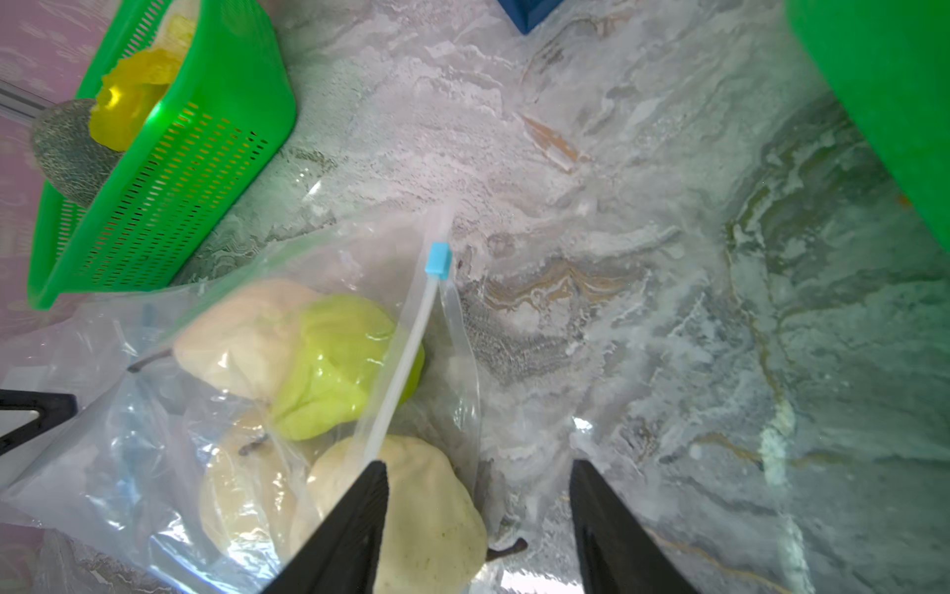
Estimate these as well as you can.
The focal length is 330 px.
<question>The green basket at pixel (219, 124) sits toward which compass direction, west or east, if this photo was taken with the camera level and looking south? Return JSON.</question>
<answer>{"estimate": "east"}</answer>
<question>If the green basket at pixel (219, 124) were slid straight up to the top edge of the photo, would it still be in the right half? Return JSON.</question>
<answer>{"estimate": "no"}</answer>
